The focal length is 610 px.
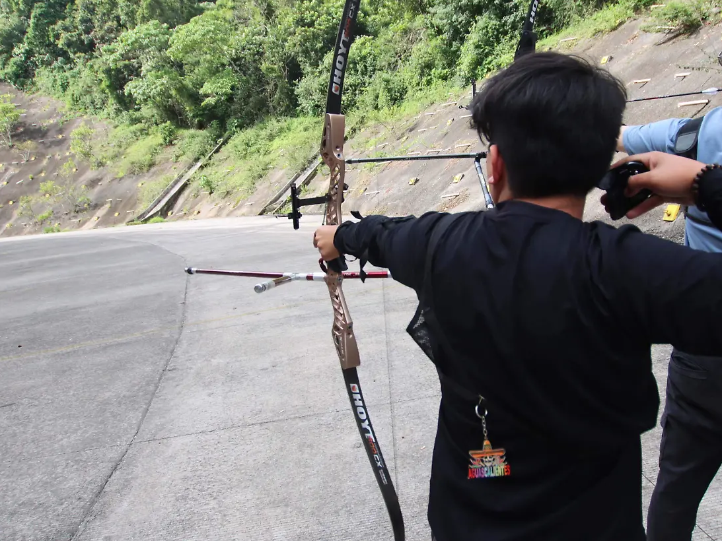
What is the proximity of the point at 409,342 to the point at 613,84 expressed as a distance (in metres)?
4.54

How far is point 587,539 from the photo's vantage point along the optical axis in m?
1.13

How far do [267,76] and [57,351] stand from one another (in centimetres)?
3220

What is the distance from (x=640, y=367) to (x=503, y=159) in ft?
1.45

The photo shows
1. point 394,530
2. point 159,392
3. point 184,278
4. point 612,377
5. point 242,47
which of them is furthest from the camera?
point 242,47

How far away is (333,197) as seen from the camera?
91.5 inches

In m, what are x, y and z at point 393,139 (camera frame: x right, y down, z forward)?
(1.28, -4.99, 22.86)

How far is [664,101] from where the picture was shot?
36.5ft

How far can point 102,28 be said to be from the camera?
1976 inches

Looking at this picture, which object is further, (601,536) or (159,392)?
(159,392)

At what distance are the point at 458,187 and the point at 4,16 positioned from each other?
58.7 meters

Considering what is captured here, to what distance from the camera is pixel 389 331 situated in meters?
5.92

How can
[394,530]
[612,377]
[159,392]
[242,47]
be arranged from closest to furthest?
[612,377]
[394,530]
[159,392]
[242,47]

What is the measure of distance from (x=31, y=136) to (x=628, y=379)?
55852mm

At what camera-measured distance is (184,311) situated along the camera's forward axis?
319 inches

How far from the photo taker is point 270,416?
14.3 feet

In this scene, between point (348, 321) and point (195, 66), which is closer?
point (348, 321)

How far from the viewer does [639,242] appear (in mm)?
913

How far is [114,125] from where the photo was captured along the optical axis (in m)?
46.4

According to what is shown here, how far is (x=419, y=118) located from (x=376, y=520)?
20769 millimetres

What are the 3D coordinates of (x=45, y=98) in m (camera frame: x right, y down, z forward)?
(-26.30, -14.56, 53.16)

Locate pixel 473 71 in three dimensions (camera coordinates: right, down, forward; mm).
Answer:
(4149, -7265, 21601)
